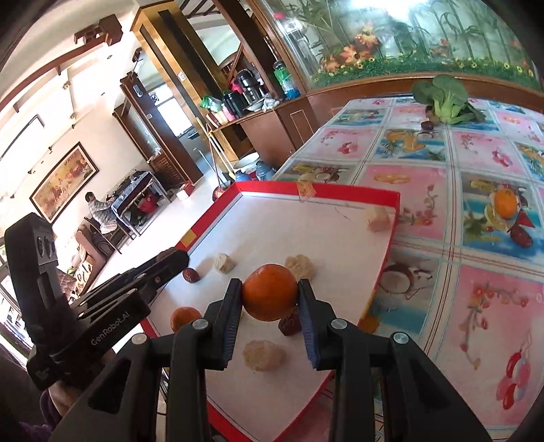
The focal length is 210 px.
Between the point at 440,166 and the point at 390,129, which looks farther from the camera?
the point at 390,129

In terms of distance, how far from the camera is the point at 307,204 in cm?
26.0

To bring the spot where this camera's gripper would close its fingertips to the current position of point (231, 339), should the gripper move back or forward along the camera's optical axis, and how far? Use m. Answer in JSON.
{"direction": "back", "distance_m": 0.048}

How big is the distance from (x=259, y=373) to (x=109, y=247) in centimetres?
430.7

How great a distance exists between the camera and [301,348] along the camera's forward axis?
14.1cm

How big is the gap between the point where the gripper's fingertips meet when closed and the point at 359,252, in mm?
98

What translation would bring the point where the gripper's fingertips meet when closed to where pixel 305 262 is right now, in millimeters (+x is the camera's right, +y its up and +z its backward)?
(30, 7, -52)

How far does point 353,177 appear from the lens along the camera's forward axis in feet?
0.899

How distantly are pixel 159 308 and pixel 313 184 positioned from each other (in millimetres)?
257

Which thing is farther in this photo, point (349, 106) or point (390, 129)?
point (349, 106)

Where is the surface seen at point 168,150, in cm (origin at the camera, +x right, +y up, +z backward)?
(-169.8, 132.7, -305.1)

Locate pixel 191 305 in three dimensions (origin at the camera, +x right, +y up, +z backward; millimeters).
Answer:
(-90, -87, -219)

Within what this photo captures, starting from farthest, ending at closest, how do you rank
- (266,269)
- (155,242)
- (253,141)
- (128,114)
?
1. (128,114)
2. (155,242)
3. (253,141)
4. (266,269)

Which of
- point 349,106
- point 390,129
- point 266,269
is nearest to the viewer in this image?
point 266,269

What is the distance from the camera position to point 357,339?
6.5cm

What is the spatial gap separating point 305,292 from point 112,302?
0.374 feet

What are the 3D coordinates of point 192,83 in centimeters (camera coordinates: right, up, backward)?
(-71.6, 136.4, -151.3)

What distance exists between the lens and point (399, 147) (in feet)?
0.889

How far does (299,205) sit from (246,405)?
22.9 centimetres

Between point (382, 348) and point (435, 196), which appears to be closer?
point (382, 348)

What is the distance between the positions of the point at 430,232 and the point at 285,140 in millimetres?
1422

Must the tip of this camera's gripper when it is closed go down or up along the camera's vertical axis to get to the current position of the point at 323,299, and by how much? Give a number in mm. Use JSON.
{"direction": "down", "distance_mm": 22}

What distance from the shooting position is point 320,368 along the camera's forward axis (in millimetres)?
64

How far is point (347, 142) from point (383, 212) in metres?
0.232

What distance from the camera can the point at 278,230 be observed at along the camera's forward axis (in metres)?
0.250

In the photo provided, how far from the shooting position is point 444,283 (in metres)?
0.120

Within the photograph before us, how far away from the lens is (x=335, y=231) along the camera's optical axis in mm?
212
